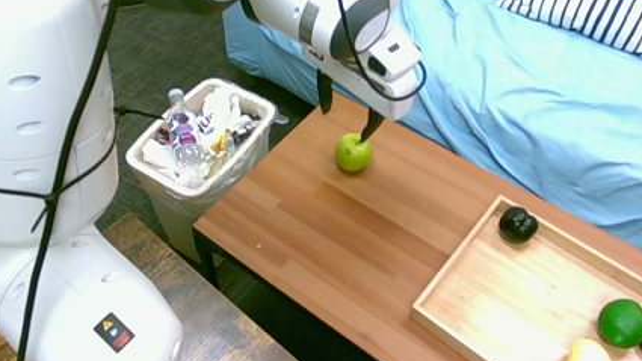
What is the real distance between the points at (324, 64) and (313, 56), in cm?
2.4
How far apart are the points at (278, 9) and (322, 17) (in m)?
0.063
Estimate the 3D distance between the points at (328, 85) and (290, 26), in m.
0.238
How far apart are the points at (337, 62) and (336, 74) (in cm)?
2.4
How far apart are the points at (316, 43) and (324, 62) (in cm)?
20.2
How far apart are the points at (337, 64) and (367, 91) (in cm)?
6.5
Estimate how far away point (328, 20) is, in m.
0.710
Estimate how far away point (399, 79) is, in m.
0.835
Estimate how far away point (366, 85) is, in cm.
88.4
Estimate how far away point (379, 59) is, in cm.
81.6
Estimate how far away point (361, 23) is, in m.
0.713
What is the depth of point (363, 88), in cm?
89.3
